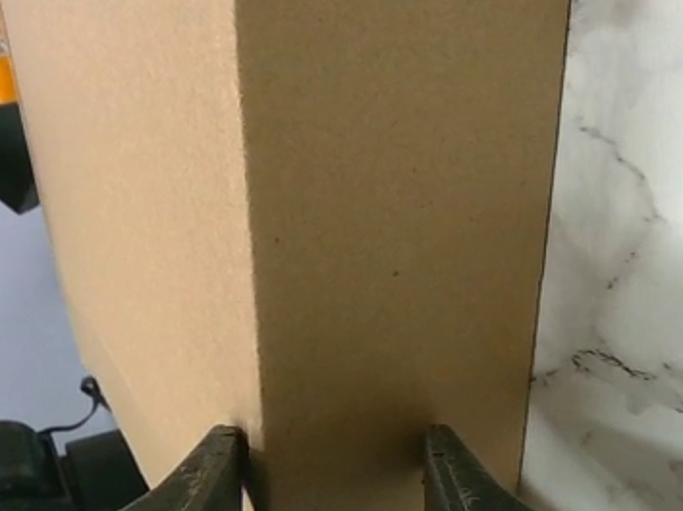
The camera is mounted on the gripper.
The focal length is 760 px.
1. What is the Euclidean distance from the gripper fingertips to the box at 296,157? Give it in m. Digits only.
0.061
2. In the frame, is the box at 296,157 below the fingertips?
no
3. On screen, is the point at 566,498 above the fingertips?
no
